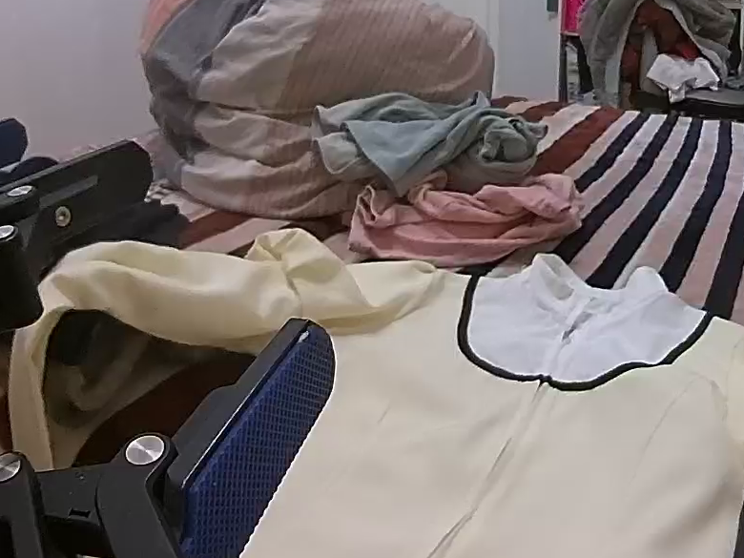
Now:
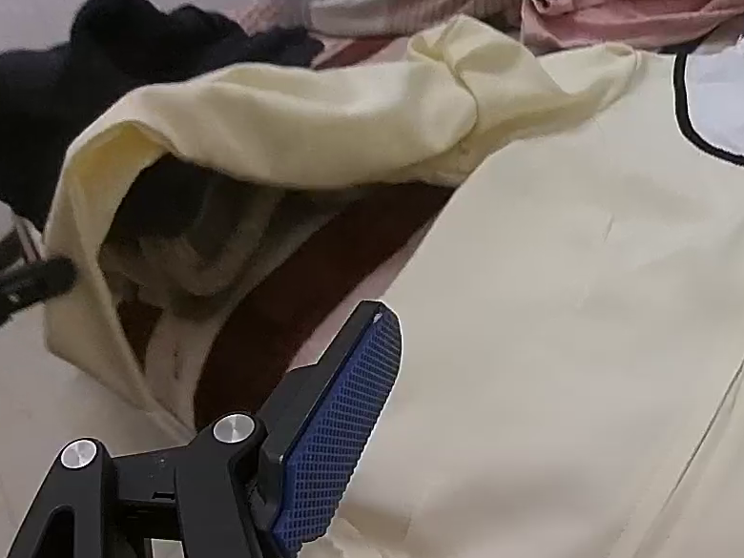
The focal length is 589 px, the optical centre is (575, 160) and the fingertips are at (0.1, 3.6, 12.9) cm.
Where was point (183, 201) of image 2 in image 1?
[81, 341]
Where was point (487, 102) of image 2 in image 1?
[309, 304]
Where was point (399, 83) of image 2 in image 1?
[244, 276]
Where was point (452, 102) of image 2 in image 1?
[283, 300]
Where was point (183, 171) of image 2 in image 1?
[79, 317]
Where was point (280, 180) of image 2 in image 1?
[147, 331]
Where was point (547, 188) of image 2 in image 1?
[343, 379]
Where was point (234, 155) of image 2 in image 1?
[114, 309]
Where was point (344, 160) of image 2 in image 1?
[196, 326]
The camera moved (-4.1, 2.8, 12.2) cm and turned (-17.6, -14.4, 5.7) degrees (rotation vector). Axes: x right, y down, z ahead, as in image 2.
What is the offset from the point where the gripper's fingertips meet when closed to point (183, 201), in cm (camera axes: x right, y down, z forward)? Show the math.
Match in image 1: (81, 341)
Lens distortion: too large to triangulate
Depth by eye: about 26.9 cm
Right of the camera: about -21.4 cm
Down from the camera: about 2.3 cm
Offset = (right, down, depth) - fingertips = (-21.4, 2.3, 26.9) - (0.1, 3.6, 12.9) = (-21.5, -1.3, 14.0) cm
If I closed now, would that point be between the fingertips? no
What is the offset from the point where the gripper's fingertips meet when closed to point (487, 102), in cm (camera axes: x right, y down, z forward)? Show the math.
Match in image 1: (309, 304)
Lens distortion: too large to triangulate
Depth by eye: about 38.1 cm
Right of the camera = (x - centre x) * depth / focal length = (487 - 575) * 38.1 / 589 = -5.7 cm
Down from the camera = (y - centre y) * depth / focal length = (102 - 160) * 38.1 / 589 = -3.8 cm
Offset = (right, down, depth) - fingertips = (-5.7, -3.8, 38.1) - (0.1, 3.6, 12.9) = (-5.8, -7.4, 25.2) cm
If I closed now, would that point be between the fingertips? no
